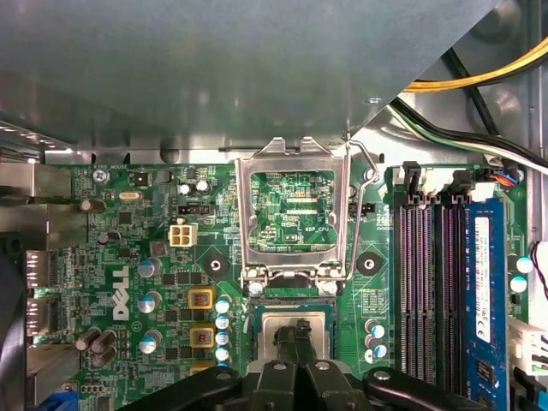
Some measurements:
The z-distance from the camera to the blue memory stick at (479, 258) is 14.9 cm.
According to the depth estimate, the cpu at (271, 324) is 15.9 cm from the camera.
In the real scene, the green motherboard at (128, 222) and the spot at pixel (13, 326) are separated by 6.5 cm, point to point.
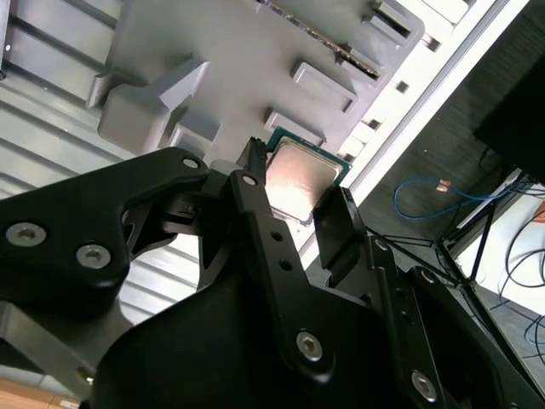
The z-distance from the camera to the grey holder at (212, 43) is 27.8 cm.
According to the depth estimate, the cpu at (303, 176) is 14.8 cm from the camera.
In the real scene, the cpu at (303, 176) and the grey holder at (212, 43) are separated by 18.8 cm, point to point.
